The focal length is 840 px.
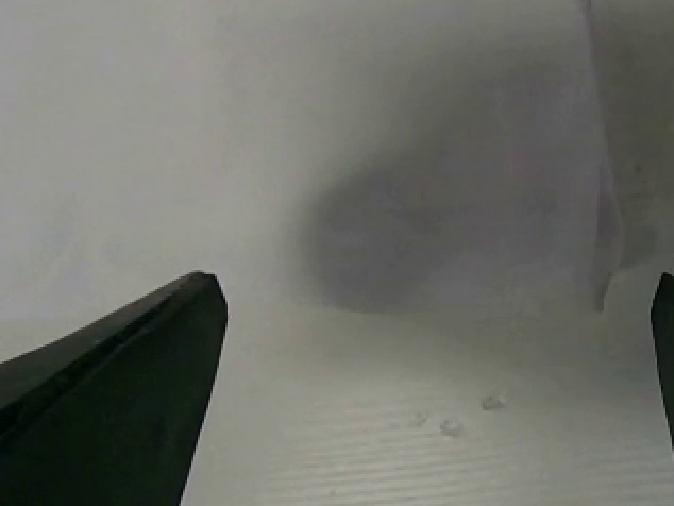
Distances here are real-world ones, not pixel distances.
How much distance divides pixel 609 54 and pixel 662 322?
4.8cm

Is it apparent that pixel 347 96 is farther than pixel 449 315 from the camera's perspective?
No

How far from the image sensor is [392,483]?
226 millimetres

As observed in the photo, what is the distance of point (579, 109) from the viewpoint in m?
0.137

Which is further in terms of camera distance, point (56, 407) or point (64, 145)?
point (64, 145)

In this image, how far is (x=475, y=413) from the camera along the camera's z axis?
19.7 centimetres

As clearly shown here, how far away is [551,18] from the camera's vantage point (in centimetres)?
12.9

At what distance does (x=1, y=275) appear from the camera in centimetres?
22.6

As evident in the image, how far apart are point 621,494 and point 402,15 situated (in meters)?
0.128

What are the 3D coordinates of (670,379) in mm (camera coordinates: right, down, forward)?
(56, 22, 135)

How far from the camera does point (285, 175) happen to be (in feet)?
0.561

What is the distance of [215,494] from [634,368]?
14.0 centimetres

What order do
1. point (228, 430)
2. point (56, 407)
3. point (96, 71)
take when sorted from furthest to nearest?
point (228, 430) → point (96, 71) → point (56, 407)

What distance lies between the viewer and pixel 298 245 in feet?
0.596

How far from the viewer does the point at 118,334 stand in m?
0.117

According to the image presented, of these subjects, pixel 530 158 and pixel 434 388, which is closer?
pixel 530 158

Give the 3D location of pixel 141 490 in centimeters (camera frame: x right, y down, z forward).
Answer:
(-2.6, 3.2, 12.1)

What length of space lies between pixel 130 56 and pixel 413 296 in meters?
0.074

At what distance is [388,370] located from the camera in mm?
198

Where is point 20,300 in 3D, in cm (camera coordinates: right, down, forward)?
(-8.0, 1.2, 23.0)

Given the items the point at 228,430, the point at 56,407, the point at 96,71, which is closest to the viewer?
the point at 56,407

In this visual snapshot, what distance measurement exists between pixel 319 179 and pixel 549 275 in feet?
0.163

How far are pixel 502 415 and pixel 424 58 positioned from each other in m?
0.091
